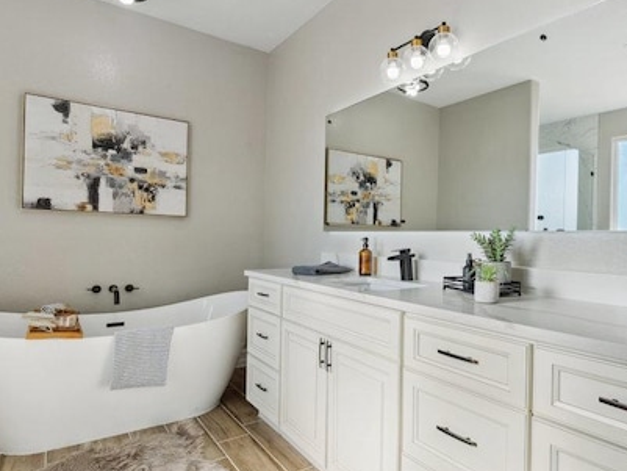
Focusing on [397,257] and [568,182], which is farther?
[397,257]

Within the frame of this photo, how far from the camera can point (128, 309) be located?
126 inches

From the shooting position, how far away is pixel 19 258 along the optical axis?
2900mm

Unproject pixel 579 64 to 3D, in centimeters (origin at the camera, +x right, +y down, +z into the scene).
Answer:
(101, -65, 142)

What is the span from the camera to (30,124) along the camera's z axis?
290 centimetres

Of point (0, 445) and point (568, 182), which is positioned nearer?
point (568, 182)

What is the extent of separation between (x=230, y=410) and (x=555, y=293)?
6.91 feet

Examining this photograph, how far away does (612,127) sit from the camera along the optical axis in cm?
130

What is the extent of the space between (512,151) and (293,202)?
189cm

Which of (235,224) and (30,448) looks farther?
(235,224)

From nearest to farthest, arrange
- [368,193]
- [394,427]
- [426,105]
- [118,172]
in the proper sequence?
1. [394,427]
2. [426,105]
3. [368,193]
4. [118,172]

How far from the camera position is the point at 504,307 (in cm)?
126

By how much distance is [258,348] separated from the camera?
2455mm

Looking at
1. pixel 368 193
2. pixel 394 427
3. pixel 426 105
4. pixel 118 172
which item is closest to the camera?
pixel 394 427

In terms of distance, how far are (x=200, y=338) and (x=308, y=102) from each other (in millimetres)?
1838

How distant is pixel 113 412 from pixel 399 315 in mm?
1811

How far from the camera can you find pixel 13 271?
289 centimetres

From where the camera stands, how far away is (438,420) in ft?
4.15

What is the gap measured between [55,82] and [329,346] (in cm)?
264

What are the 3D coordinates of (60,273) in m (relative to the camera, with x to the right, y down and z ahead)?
(-1.70, 0.26, 3.01)

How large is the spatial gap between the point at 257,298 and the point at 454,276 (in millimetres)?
1203

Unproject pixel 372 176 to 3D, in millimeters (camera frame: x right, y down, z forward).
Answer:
(380, -359, 2426)

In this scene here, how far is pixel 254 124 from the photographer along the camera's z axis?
368cm
